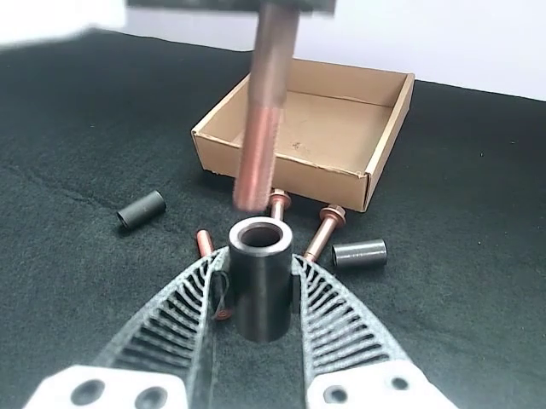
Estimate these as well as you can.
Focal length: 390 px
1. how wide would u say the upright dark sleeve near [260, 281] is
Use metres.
0.020m
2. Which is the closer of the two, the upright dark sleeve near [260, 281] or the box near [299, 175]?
the upright dark sleeve
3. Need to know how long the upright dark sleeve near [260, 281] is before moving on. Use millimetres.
41mm
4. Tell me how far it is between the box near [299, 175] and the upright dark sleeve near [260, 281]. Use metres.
0.200m
